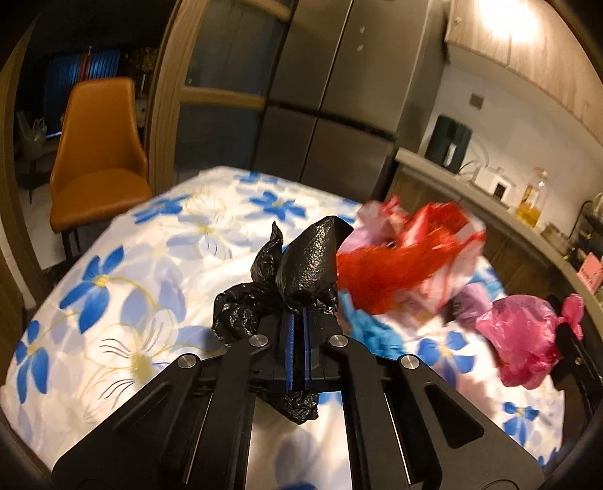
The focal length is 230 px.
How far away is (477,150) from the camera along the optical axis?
1.024m

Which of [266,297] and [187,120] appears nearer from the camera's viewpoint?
[266,297]

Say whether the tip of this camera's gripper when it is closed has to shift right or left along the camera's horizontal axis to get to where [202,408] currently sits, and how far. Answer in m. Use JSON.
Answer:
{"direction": "left", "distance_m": 0.032}

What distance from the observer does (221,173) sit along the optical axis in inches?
19.28

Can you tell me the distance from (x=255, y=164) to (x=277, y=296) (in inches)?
49.19

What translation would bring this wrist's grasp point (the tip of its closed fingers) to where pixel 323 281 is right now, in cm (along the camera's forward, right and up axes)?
(-2.7, 1.1, 1.6)

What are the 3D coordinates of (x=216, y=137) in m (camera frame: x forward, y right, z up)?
(1.062, -0.428, 0.534)

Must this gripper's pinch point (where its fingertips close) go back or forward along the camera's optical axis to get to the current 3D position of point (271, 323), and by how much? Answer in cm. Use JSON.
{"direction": "back", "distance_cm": 3.8}

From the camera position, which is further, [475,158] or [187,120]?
[475,158]

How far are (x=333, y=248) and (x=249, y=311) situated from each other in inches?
2.20

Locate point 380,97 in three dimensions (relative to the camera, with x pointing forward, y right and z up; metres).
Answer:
(0.742, 0.321, 0.565)

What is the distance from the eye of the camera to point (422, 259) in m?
0.157

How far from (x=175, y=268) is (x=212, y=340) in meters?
0.085

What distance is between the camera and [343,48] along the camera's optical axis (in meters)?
0.734

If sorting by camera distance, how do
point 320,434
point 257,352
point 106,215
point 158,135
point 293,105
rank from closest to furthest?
point 257,352, point 320,434, point 106,215, point 158,135, point 293,105

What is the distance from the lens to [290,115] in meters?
1.015

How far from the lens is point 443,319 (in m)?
0.246

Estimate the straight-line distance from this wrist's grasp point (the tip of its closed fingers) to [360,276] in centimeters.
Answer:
8.1

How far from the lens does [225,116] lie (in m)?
1.020

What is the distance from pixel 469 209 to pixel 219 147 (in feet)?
4.095

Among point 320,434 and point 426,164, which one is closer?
point 320,434

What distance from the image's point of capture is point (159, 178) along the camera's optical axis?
890 millimetres

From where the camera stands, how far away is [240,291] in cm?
12.4

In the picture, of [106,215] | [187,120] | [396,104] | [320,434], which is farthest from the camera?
[187,120]

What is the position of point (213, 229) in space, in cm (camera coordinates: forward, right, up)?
(27.3, -10.7, 1.3)

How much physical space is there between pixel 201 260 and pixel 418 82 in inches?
40.43

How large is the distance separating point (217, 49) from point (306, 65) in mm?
440
